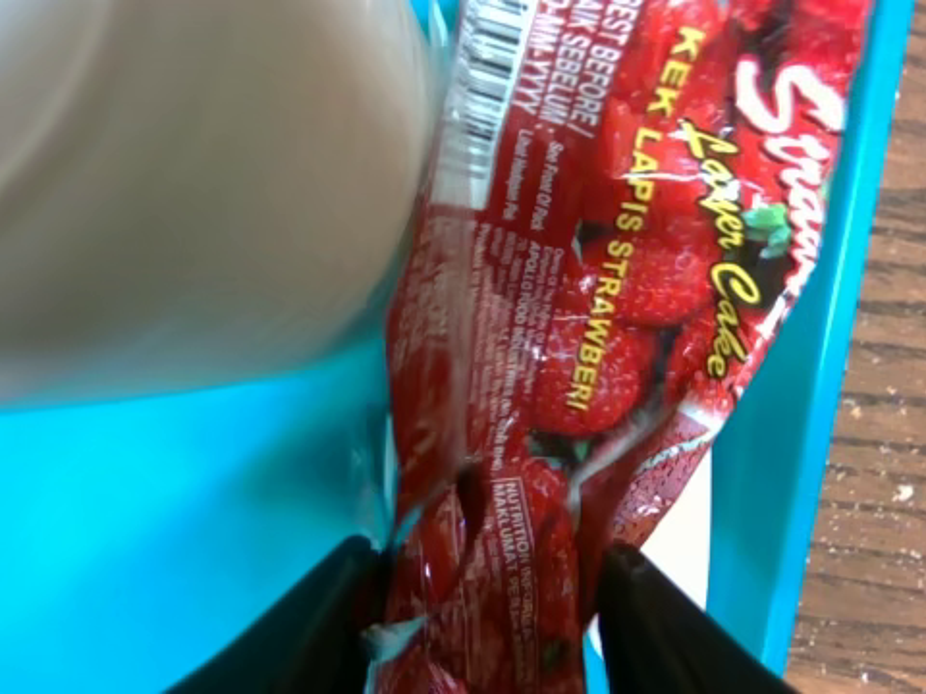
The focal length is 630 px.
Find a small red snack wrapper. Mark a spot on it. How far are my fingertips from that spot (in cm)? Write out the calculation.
Where the fingertips would meet: at (486, 570), depth ~ 9.5 cm
Small red snack wrapper: at (620, 222), depth ~ 8.4 cm
Ahead = object depth - fingertip depth = 8.4 - 9.5 = -1.1 cm
Right of the fingertips ~ 1.8 cm
Down from the fingertips ~ -5.1 cm
Total distance = sqrt(ahead**2 + right**2 + down**2) = sqrt((-1.1)**2 + 1.8**2 + (-5.1)**2) = 5.5 cm
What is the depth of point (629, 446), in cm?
9.0
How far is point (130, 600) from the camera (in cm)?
12.0
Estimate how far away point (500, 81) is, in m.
0.077
